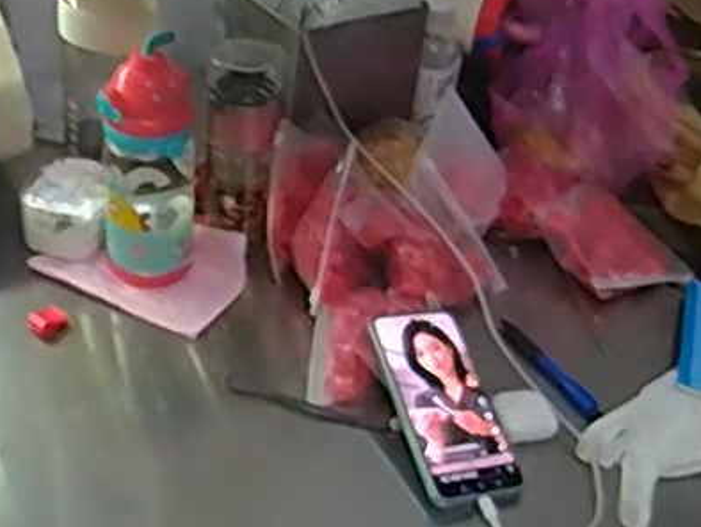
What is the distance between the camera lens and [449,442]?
2.555 feet

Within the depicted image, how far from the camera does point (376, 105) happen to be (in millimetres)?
1002

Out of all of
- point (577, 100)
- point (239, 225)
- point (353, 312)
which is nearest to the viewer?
point (353, 312)

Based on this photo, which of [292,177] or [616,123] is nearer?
[292,177]

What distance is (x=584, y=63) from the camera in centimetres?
104.8

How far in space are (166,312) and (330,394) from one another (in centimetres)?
16.9

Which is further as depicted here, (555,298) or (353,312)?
(555,298)

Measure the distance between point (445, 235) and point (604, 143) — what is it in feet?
0.657

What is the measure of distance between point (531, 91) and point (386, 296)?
12.50 inches

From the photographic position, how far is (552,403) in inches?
33.35

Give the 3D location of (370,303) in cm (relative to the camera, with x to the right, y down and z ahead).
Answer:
(1.7, 3.2, 87.0)

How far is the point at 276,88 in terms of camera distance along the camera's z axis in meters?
0.879

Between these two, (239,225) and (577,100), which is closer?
(239,225)

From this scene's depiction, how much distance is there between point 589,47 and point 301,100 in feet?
0.996

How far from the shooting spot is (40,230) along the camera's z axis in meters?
0.930

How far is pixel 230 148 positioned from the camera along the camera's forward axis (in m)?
0.908

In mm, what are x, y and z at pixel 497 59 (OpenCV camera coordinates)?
(151, -210, 1088)

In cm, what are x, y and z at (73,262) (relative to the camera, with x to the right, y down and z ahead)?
(-24.5, -0.1, 93.9)

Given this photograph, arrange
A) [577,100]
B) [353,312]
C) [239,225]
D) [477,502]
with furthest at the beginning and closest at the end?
[577,100] → [239,225] → [353,312] → [477,502]

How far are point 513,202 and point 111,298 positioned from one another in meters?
0.384

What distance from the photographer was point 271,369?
0.954 metres

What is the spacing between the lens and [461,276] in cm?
93.7

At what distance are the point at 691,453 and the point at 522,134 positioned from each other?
0.386 metres
